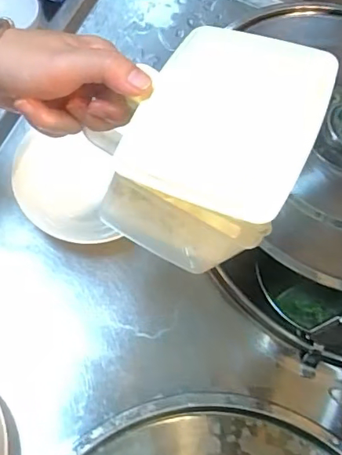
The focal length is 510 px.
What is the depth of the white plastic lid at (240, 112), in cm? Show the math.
Endpoints: (261, 36), (196, 206)
Physical size ~ 9.7 cm
Apparent size = sqrt((261 - 196)**2 + (206 - 36)**2) = 182 px
Distance from the camera = focal length * physical size / apparent size = 510 * 9.7 / 182 = 27.2 cm
